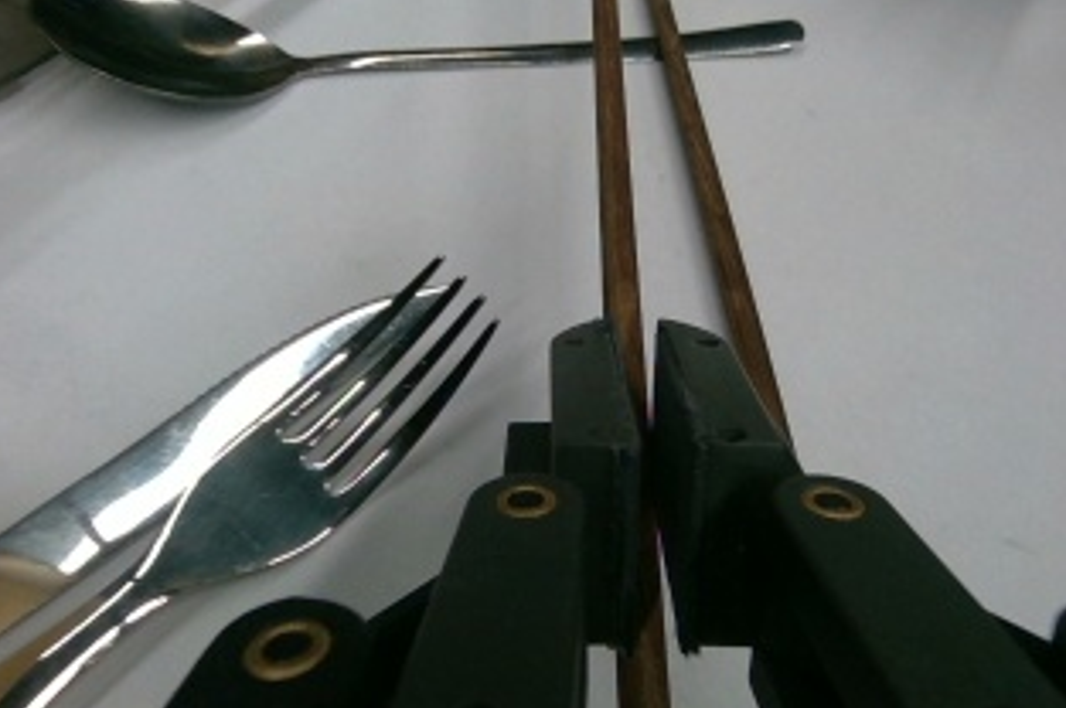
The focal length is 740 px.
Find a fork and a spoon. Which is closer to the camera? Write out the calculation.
Fork: at (291, 481), depth ≈ 12.9 cm
Spoon: at (134, 32), depth ≈ 15.8 cm
Depths: 12.9 < 15.8
Answer: fork
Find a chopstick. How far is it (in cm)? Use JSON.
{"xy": [645, 682], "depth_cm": 8.3}
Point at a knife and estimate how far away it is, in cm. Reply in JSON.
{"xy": [25, 566], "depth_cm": 11.5}
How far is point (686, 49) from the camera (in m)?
0.199
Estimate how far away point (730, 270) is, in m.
0.164
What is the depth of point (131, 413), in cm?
13.4
